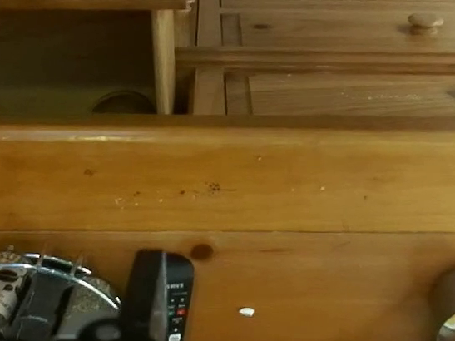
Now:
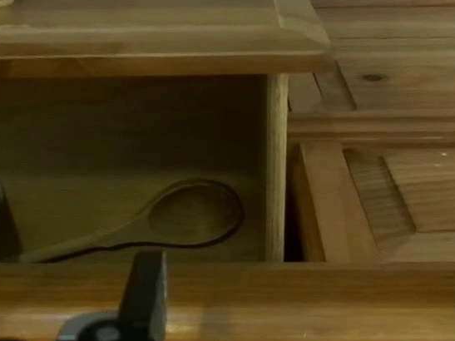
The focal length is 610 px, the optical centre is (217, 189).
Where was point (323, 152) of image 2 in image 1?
[210, 74]
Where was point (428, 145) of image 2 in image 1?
[281, 70]
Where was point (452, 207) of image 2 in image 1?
[280, 104]
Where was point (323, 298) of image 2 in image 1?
[164, 125]
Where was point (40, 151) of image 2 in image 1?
[14, 68]
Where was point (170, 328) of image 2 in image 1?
[83, 138]
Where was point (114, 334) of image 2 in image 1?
on the gripper
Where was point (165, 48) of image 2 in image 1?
out of view
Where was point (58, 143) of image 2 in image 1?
[26, 62]
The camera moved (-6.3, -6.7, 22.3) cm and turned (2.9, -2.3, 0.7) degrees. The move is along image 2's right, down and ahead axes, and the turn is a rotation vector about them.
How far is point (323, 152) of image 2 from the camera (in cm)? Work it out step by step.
Same point in image 1: (210, 74)
Lens distortion: small
Without the rotation = (210, 74) rotated by (-2.9, 2.3, -0.7) degrees = (233, 106)
Disparity in x = 233 − 323 = -90 px
Pixels from centre = 233 − 217 = 16 px
Depth = (focal length × move right − pixels from centre × move ahead) / disparity = (610 × (-6.3) − 16 × 22.3) / (-90) = (-3843 − 356.8) / (-90) = -4199.8 / (-90) = 46.7 cm
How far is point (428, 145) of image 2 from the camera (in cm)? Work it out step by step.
Same point in image 1: (281, 70)
Lens distortion: small
Without the rotation = (281, 70) rotated by (-2.9, 2.3, -0.7) degrees = (304, 100)
Disparity in x = 304 − 428 = -124 px
Pixels from centre = 304 − 217 = 87 px
Depth = (focal length × move right − pixels from centre × move ahead) / disparity = (610 × (-6.3) − 87 × 22.3) / (-124) = (-3843 − 1940.1) / (-124) = -5783.1 / (-124) = 46.6 cm
